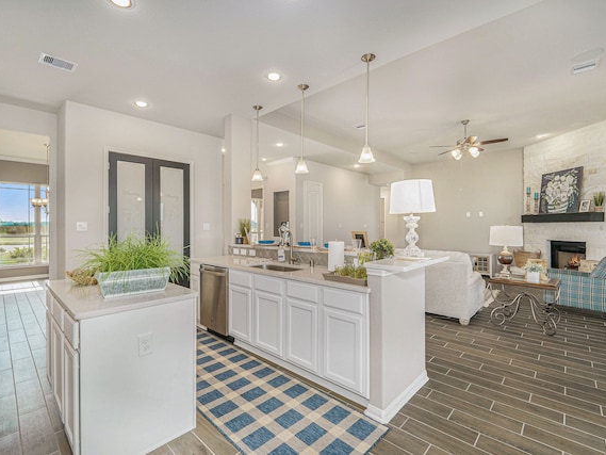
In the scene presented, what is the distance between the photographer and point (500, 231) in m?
4.45

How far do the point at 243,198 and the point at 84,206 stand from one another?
2.10 meters

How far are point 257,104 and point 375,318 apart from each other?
122 inches

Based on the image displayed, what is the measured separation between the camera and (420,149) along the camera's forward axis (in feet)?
23.2

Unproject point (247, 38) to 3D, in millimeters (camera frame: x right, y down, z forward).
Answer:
(-460, -1564, 2488)

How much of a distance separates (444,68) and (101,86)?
388 centimetres

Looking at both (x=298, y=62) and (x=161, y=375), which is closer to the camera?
(x=161, y=375)

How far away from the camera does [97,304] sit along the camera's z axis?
1.62 meters

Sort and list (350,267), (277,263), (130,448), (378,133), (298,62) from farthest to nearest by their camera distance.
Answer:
1. (378,133)
2. (277,263)
3. (298,62)
4. (350,267)
5. (130,448)

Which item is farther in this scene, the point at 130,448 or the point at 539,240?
the point at 539,240

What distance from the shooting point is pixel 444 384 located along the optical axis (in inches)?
96.7

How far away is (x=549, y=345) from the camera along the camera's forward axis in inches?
126

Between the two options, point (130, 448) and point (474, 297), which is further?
point (474, 297)

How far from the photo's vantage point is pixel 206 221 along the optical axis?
5194 millimetres

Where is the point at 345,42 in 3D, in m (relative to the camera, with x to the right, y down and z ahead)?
(0.36, -1.57, 2.54)

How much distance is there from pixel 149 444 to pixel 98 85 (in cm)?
359

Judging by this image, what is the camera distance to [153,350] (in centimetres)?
172

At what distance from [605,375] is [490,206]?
5.74 metres

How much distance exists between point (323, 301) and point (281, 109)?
11.1ft

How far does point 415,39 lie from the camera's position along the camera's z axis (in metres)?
2.50

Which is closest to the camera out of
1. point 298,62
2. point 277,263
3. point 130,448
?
point 130,448

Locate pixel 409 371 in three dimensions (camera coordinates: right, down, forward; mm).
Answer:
(812, 1097, 2293)

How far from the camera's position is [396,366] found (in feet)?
6.98
